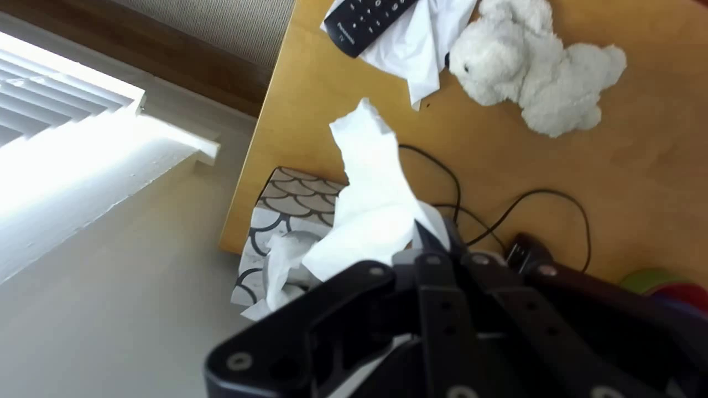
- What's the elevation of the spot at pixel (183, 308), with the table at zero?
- Its height is 9.1 centimeters.
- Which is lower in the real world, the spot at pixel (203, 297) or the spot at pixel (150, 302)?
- It's the spot at pixel (203, 297).
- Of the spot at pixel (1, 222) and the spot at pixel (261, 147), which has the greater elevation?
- It's the spot at pixel (1, 222).
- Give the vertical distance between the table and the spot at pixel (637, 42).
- Its height is 0.0 centimeters.
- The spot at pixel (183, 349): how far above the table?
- Its height is 14.7 centimeters.
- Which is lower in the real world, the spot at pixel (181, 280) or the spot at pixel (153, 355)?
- It's the spot at pixel (181, 280).
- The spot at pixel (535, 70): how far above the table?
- It's 6.0 centimeters up.
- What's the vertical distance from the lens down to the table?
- It's 48.0 centimeters up.
